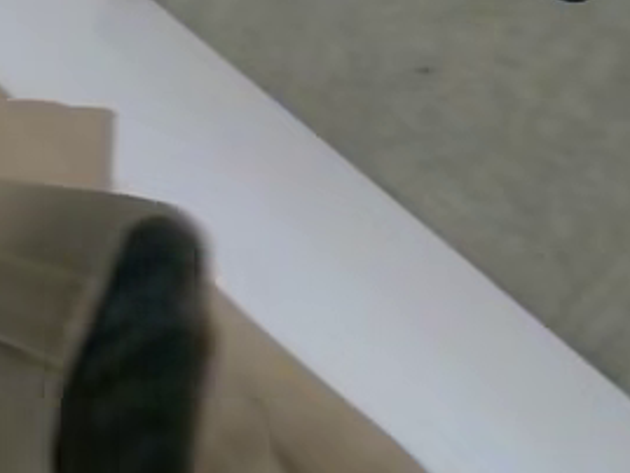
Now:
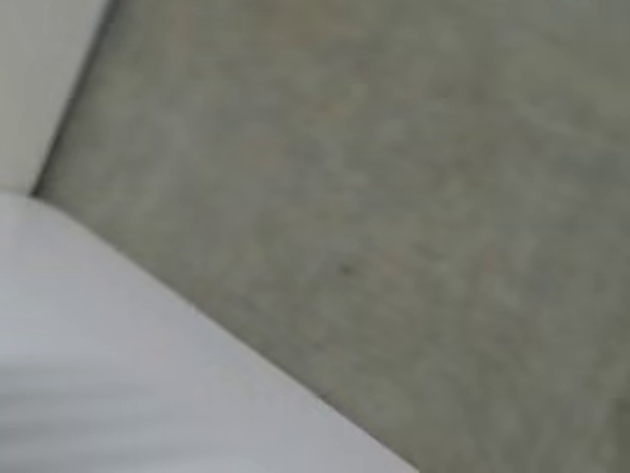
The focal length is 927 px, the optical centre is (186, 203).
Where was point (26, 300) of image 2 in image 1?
[116, 81]
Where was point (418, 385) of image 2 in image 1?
[481, 186]
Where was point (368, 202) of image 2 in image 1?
[454, 6]
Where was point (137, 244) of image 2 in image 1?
[218, 33]
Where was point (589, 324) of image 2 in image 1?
out of view
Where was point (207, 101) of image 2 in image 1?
out of view
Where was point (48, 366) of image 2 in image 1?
[137, 143]
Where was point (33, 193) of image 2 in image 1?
out of view
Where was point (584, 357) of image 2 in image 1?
out of view
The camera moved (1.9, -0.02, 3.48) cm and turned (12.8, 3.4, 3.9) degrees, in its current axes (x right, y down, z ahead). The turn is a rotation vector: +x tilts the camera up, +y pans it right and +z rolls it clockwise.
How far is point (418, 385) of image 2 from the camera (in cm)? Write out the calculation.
Same point in image 1: (481, 186)
Lens distortion: small
Corrected for the turn = (481, 186) rotated by (-12.8, -3.4, -3.9) degrees = (431, 376)
Parallax in x = 431 - 418 = 13 px
Pixels from centre = 431 - 186 = 245 px
Depth = (focal length · move right - pixels from centre · move ahead) / parallax = (927 · 1.9 - 245 · 3.48) / 13 = (1761.3 - 852.6) / 13 = 908.7 / 13 = 69.9 cm
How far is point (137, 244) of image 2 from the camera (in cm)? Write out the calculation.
Same point in image 1: (218, 33)
Lens distortion: small
Corrected for the turn = (218, 33) rotated by (-12.8, -3.4, -3.9) degrees = (158, 242)
Parallax in x = 158 - 137 = 21 px
Pixels from centre = 158 - 186 = -28 px
Depth = (focal length · move right - pixels from centre · move ahead) / parallax = (927 · 1.9 - (-28) · 3.48) / 21 = (1761.3 - (-97.44)) / 21 = 1858.74 / 21 = 88.5 cm
